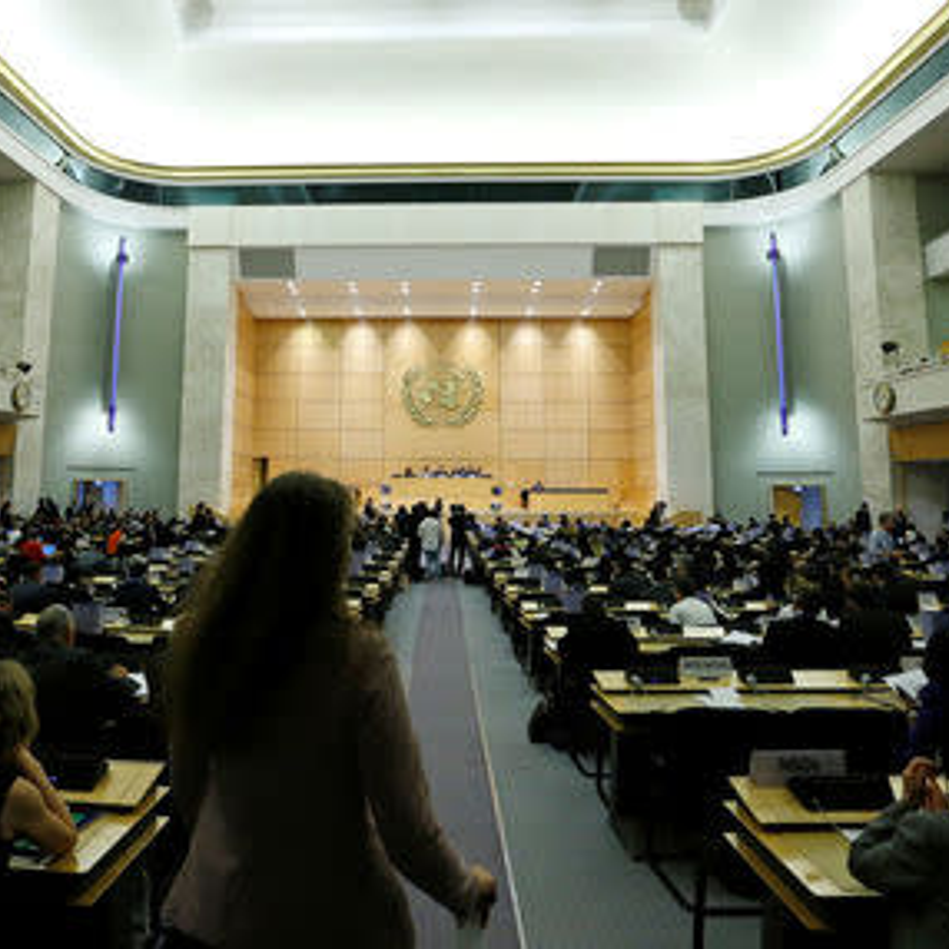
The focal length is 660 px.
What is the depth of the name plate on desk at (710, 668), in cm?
361.6
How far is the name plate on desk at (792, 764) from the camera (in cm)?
223.6
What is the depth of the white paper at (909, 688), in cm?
313.5
